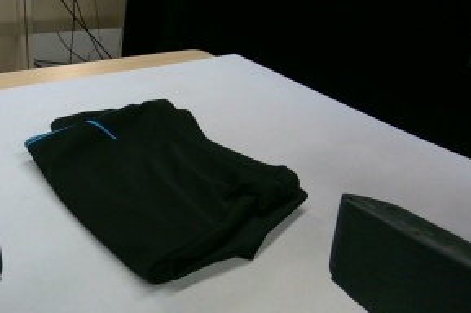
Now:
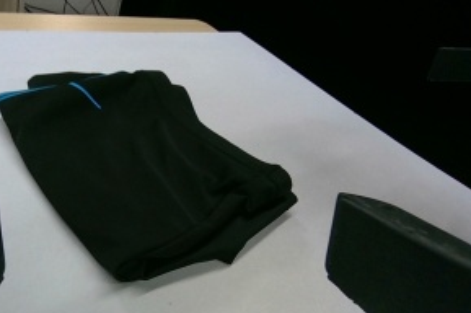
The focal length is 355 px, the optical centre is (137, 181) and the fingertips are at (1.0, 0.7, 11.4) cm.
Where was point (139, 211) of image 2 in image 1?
[161, 221]
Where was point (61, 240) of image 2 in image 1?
[96, 254]
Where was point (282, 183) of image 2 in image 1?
[290, 181]
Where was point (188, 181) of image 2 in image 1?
[202, 190]
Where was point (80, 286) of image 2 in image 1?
[119, 291]
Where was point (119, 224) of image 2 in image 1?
[146, 233]
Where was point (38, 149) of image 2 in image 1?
[66, 180]
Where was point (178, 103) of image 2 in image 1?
[185, 124]
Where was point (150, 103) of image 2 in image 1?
[159, 128]
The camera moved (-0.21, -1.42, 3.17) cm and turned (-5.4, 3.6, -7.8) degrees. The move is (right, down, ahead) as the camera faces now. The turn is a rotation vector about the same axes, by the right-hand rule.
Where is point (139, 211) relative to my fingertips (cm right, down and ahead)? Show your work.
In image 1: (161, 221)
Lens distortion: small
With the camera's turn undone = (161, 221) rotated by (5.4, -3.6, 7.8) degrees = (135, 189)
Disparity in y = 189 - 211 = -22 px
Pixels from centre = 189 - 181 = 8 px
Depth = (focal length * move down - pixels from centre * move ahead) / disparity = (355 * (-1.42) - 8 * 3.17) / (-22) = (-504.1 - 25.36) / (-22) = -529.46 / (-22) = 24.1 cm
Right of the camera = (x - centre x) * depth / focal length = (139 - 137) * 24.1 / 355 = 0.1 cm
Down from the camera = (y - centre y) * depth / focal length = (211 - 181) * 24.1 / 355 = 2.0 cm
Offset = (right, down, depth) - fingertips = (0.1, 2.0, 24.1) - (1.0, 0.7, 11.4) = (-0.9, 1.3, 12.7) cm
Is that point where the fingertips would close? no
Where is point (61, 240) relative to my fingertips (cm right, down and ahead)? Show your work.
In image 1: (96, 254)
Lens distortion: small
With the camera's turn undone = (96, 254) rotated by (5.4, -3.6, 7.8) degrees = (67, 213)
Disparity in y = 213 - 240 = -27 px
Pixels from centre = 213 - 181 = 32 px
Depth = (focal length * move down - pixels from centre * move ahead) / disparity = (355 * (-1.42) - 32 * 3.17) / (-27) = (-504.1 - 101.44) / (-27) = -605.54 / (-27) = 22.4 cm
Right of the camera = (x - centre x) * depth / focal length = (61 - 137) * 22.4 / 355 = -4.8 cm
Down from the camera = (y - centre y) * depth / focal length = (240 - 181) * 22.4 / 355 = 3.7 cm
Offset = (right, down, depth) - fingertips = (-4.8, 3.7, 22.4) - (1.0, 0.7, 11.4) = (-5.8, 3.0, 11.0) cm
Is that point where the fingertips would close? no
